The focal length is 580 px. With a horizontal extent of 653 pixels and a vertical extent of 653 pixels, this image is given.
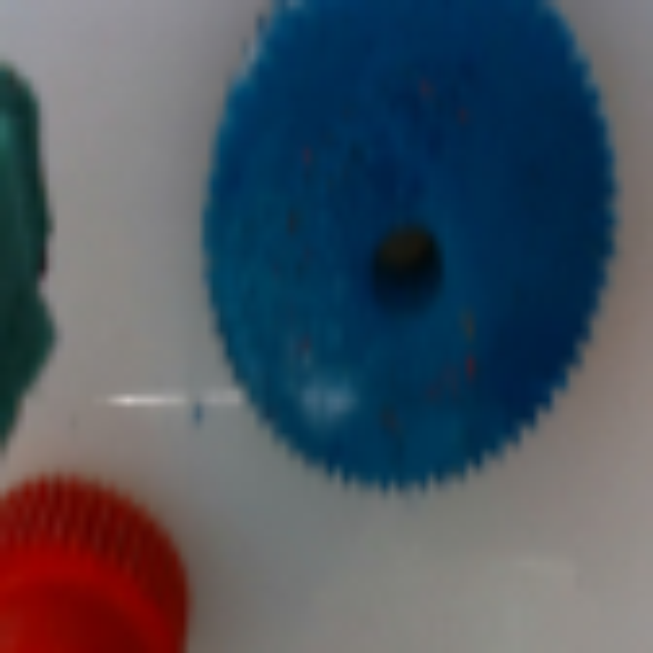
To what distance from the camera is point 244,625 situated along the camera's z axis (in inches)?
14.54

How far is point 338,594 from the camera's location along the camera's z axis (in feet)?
1.16

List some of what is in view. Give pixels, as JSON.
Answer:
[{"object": "blue gear", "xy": [400, 244]}, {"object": "red gear", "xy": [73, 579]}]

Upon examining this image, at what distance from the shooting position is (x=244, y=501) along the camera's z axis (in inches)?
13.19

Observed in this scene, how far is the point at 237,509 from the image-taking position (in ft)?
1.11

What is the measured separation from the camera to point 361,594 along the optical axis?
1.151ft
